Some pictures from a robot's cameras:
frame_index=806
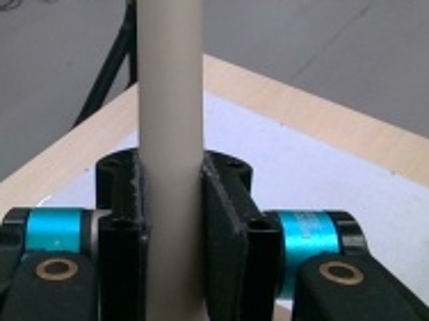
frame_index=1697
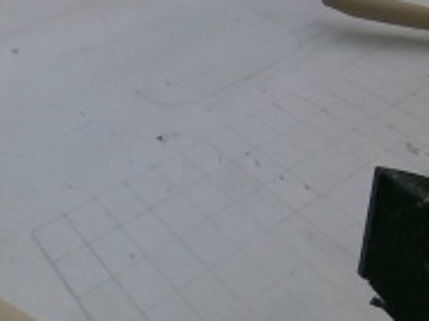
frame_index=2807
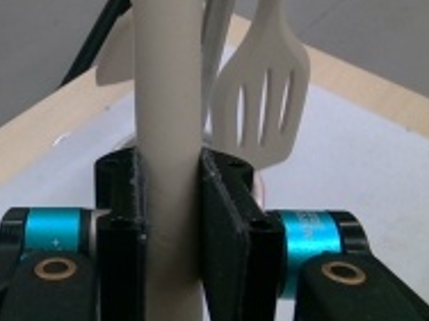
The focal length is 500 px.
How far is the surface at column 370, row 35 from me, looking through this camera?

About 201.9 centimetres.

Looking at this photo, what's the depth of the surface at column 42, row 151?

About 45.9 centimetres.

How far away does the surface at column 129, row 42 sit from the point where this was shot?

About 37.4 centimetres.

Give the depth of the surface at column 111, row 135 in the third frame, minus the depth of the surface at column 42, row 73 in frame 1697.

13.5 centimetres.

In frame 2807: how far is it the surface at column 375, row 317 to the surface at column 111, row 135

About 43.6 centimetres.

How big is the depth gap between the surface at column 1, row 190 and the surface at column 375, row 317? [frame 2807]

About 34.4 centimetres.

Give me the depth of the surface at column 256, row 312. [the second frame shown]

About 22.2 centimetres.

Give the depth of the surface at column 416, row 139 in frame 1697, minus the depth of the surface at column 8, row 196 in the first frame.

-17.1 centimetres.

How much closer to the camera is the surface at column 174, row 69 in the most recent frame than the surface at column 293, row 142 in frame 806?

49.1 centimetres.

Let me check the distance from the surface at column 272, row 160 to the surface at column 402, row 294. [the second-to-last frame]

About 20.1 centimetres.

